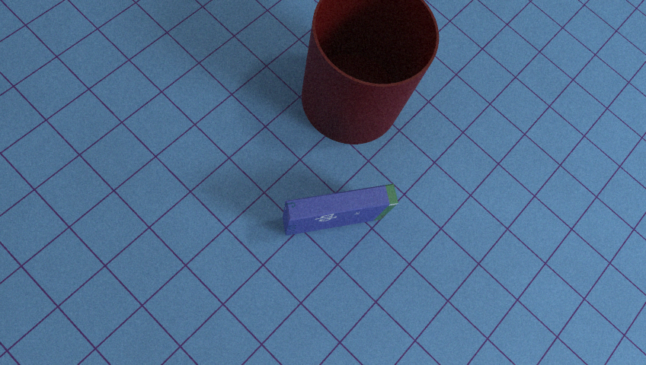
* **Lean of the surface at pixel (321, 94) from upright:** 0°
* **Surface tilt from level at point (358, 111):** 90°
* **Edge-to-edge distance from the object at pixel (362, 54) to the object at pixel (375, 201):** 41 millimetres
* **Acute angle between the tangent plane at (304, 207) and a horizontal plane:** 0°
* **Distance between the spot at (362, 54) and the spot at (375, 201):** 122 millimetres
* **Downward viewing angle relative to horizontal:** 71°
